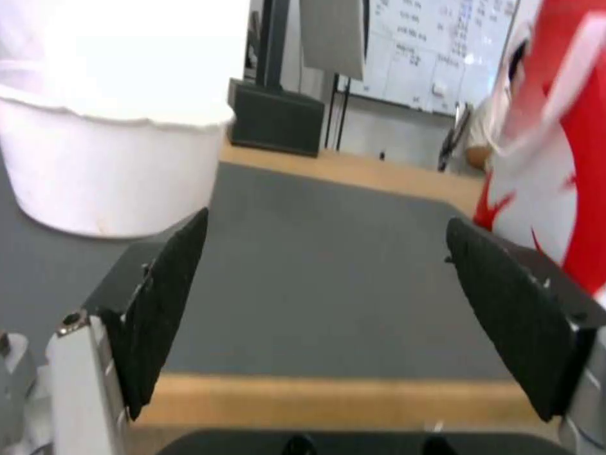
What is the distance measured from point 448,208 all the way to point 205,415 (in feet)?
1.793

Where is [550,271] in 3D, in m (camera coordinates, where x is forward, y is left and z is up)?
(0.088, -0.071, -0.009)

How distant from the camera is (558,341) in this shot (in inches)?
3.02

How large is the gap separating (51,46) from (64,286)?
71.2cm

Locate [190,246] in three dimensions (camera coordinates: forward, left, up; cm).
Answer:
(11.4, 4.1, -0.5)

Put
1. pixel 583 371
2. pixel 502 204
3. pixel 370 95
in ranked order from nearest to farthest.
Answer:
1. pixel 583 371
2. pixel 502 204
3. pixel 370 95

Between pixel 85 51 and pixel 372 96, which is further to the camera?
pixel 372 96

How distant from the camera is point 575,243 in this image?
358 mm

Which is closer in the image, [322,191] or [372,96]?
[322,191]

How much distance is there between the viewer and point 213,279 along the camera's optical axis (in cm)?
27.1

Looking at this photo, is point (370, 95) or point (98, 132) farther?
point (370, 95)

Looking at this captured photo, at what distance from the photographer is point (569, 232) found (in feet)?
1.191

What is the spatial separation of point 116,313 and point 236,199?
0.346 meters

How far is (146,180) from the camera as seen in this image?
26.8 centimetres

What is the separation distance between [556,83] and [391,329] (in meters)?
0.279

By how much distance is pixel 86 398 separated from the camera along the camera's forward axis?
6.0 cm

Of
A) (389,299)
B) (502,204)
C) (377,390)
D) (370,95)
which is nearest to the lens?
(377,390)

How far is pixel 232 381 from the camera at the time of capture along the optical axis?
194mm

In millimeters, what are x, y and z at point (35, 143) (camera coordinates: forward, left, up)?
(235, 204, 48)

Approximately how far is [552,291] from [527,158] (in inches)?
16.33

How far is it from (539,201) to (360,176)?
339 mm

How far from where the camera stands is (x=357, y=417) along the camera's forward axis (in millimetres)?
218

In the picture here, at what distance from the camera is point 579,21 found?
335 mm
